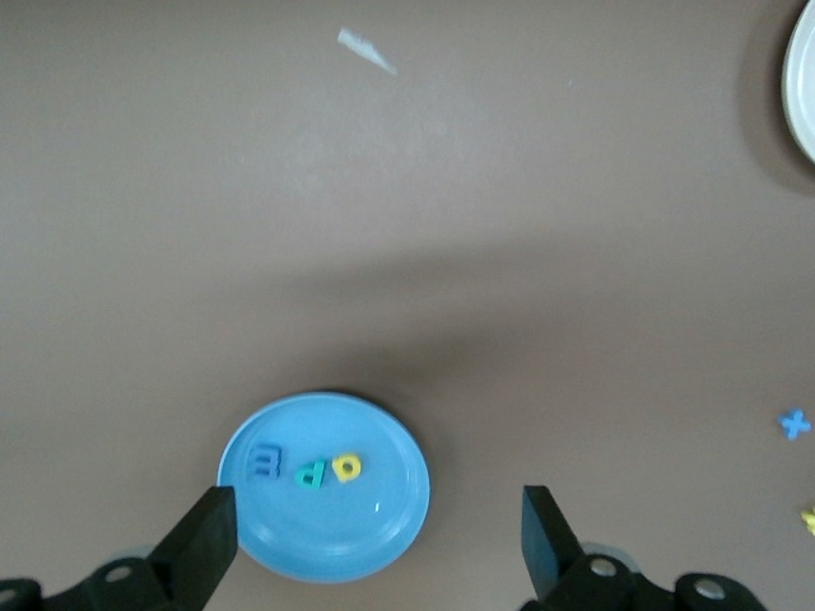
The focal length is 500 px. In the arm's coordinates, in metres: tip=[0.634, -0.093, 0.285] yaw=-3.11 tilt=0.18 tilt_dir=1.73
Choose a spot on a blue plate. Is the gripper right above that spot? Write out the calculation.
Blue plate: pixel (326, 474)
Going straight down, the gripper lands at: (391, 296)
Gap right in the picture ≈ -0.068 m
Gap up in the picture ≈ -0.171 m
Picture right, in the arm's axes = (cos(yaw), sin(yaw)) = (cos(-3.11), sin(-3.11)) = (-1.000, -0.032)
Picture up, in the arm's axes = (-sin(yaw), cos(yaw)) = (0.032, -1.000)
Move = gap right × picture right + gap up × picture up = -0.068 × (-1.000, -0.032) + (-0.171) × (0.032, -1.000) = (0.063, 0.173) m
New position = tip + move = (0.634, -0.093) + (0.063, 0.173) = (0.697, 0.080) m
Distance to move = √(0.063² + 0.173²) = 0.184 m
Lined up (within 0.02 m)? 0.184 ≥ 0.02, so no
